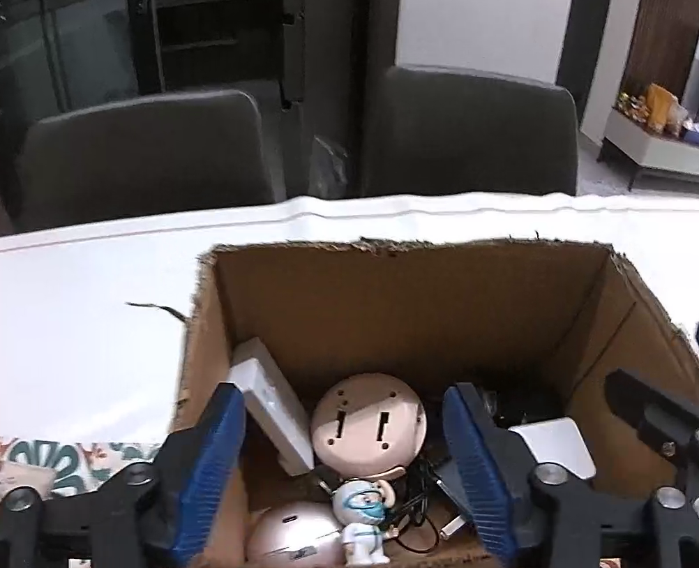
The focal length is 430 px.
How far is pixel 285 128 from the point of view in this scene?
1.567m

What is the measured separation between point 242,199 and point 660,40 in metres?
2.811

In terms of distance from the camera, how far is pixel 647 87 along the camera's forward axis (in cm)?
204.6

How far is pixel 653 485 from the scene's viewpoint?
173 millimetres

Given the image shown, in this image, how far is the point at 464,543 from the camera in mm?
225

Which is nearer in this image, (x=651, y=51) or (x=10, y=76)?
(x=10, y=76)

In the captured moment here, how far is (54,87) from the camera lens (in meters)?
1.068

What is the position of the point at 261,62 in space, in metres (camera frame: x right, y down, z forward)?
(-0.627, -1.598, 2.758)

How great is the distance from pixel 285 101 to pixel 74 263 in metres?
1.249

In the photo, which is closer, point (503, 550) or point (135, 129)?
point (503, 550)

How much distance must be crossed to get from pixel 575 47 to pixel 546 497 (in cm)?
333.0

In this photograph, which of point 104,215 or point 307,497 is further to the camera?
point 104,215

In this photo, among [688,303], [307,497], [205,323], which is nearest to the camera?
[205,323]

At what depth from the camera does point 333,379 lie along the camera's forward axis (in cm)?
27.4

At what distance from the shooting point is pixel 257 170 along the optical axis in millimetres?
522

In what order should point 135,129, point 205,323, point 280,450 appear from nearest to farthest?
point 205,323
point 280,450
point 135,129

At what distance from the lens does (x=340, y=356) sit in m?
0.258

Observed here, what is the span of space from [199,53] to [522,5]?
2380mm

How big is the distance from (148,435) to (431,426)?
0.204 m

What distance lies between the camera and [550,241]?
0.214 meters

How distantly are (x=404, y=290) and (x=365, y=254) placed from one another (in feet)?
0.108

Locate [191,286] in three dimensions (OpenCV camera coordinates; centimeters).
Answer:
(-15.1, 0.2, 39.2)

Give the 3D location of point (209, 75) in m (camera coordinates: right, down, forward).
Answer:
(-1.015, -1.522, 2.744)
